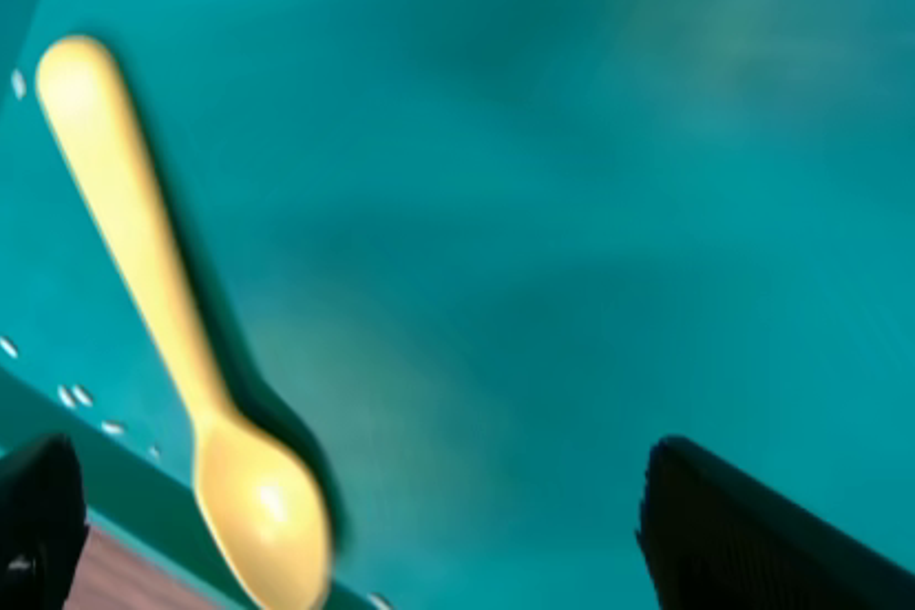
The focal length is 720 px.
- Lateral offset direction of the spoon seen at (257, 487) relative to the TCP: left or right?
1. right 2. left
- 2
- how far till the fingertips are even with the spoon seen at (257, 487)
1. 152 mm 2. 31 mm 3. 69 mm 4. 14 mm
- 3
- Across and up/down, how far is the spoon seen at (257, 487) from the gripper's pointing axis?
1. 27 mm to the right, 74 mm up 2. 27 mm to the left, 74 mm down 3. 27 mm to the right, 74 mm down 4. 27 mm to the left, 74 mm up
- 2
